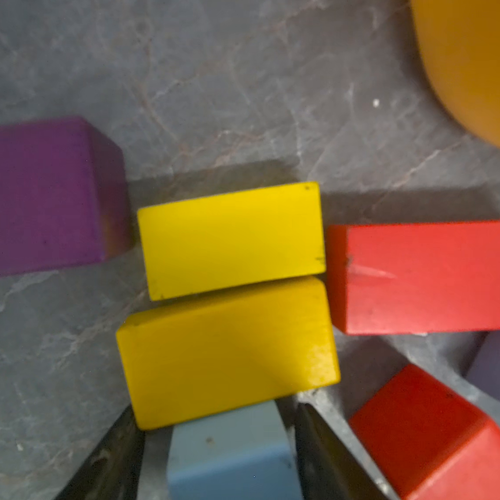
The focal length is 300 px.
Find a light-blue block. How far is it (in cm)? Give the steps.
Location: (231, 461)
Opposite edges: (167, 476), (291, 451)
Span in the image = √((291 − 167)² + (476 − 451)²) = 126 px
Physical span ≈ 3.1 cm
Depth = focal length × physical span ÷ span in the image = 300 × 3.1 ÷ 126 = 7.4 cm
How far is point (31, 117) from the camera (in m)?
0.09
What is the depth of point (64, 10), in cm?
8.6
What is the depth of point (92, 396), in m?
0.10
